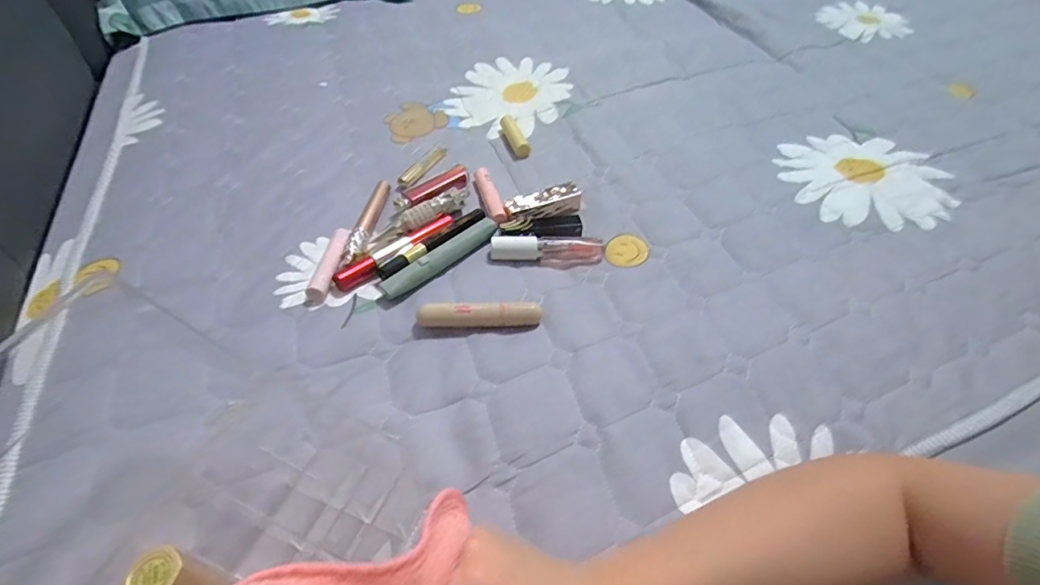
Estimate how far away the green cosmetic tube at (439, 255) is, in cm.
47.4
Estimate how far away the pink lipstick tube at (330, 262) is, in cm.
47.1
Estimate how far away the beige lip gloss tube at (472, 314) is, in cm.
43.0
